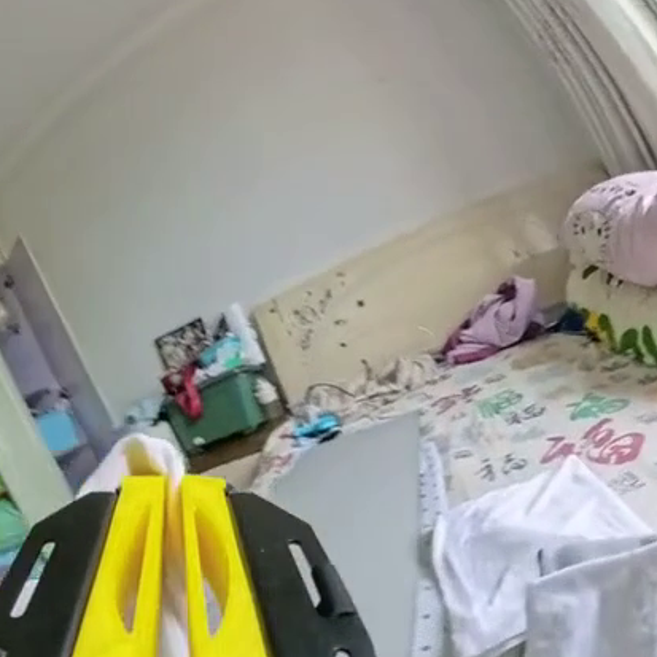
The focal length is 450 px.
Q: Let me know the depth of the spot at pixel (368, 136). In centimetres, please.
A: About 248.0 centimetres.
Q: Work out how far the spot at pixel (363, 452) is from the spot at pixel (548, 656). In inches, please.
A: About 45.0 inches.
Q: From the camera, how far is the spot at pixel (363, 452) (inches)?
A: About 56.0 inches.
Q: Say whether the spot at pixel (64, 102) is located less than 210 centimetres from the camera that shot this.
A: No.
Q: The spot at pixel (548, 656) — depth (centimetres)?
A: About 29.1 centimetres.
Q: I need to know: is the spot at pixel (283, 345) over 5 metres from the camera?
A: No.
